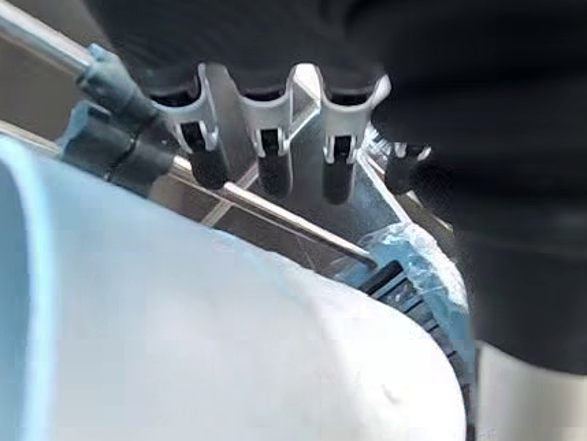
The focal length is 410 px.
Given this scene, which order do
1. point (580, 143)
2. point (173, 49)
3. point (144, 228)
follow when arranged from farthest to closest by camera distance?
point (173, 49)
point (144, 228)
point (580, 143)

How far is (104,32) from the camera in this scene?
8.7 cm

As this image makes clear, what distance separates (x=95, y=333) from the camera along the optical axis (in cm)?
5.0

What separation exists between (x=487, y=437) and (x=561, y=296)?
36mm

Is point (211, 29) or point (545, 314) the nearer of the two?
point (545, 314)

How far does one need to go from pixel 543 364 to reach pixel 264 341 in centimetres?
4.4

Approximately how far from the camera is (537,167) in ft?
0.160

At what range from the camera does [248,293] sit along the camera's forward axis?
0.072m

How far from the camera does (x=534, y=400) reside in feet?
0.201

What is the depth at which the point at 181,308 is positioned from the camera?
60 mm

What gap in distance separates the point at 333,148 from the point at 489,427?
12.6 centimetres

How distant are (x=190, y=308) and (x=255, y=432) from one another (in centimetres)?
2.0

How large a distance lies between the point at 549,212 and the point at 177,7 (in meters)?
0.068

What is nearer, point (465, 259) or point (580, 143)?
point (580, 143)

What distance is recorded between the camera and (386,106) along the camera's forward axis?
6.5 cm

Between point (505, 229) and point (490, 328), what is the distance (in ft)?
0.066

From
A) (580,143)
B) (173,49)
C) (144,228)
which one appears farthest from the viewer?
(173,49)

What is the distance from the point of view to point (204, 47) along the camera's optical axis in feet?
0.273

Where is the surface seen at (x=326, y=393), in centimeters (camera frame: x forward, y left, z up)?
(7.5, -0.6, -3.2)

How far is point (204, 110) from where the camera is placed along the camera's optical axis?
14.3 cm

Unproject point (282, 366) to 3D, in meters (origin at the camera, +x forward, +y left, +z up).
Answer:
(0.070, 0.002, -0.025)

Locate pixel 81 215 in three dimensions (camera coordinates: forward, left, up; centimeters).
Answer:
(5.6, 2.7, 0.0)
